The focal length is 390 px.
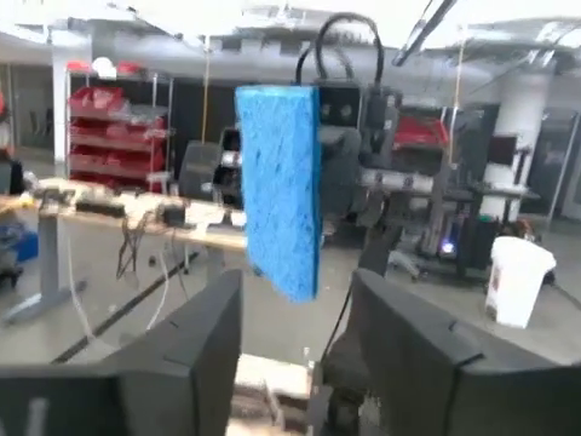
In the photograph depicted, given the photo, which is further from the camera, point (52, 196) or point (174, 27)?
point (174, 27)

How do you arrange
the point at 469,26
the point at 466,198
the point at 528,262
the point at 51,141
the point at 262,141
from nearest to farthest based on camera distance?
1. the point at 262,141
2. the point at 528,262
3. the point at 466,198
4. the point at 469,26
5. the point at 51,141

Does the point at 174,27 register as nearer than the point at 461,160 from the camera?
No

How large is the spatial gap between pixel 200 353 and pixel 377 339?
0.144 feet

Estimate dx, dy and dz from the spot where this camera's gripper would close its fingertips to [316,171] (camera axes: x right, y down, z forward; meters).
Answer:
(0.009, -0.041, 0.070)

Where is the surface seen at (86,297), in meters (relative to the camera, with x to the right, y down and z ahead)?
(-1.471, 0.571, 2.713)

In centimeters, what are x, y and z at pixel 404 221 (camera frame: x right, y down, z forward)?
(8.0, 0.2, 28.1)

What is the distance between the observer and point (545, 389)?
0.045m

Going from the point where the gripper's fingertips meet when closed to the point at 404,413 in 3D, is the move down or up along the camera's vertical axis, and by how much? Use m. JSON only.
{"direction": "down", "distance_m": 0.018}

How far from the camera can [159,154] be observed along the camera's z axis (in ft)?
15.639

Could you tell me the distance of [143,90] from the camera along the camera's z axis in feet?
15.461

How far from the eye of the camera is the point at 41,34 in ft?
16.162

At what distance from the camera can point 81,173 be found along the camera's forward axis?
4789 mm

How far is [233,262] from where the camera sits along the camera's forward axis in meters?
3.596

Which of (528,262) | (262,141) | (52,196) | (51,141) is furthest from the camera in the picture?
(51,141)

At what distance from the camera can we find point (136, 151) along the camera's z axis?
4.788 m

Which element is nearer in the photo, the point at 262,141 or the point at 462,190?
the point at 262,141

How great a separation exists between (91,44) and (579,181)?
643.3cm

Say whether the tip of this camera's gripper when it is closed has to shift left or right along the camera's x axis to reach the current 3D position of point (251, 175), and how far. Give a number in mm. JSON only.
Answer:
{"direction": "left", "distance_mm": 25}

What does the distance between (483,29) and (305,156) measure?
17.124 ft

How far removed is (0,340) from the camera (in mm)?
2118

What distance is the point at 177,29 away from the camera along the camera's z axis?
189.73 inches

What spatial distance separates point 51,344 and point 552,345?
3340mm

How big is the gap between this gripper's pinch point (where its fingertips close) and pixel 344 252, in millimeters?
4518

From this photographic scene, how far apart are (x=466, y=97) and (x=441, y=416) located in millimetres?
5371

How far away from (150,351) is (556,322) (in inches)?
157.29

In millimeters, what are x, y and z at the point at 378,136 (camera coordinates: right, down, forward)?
(71, -67, 328)
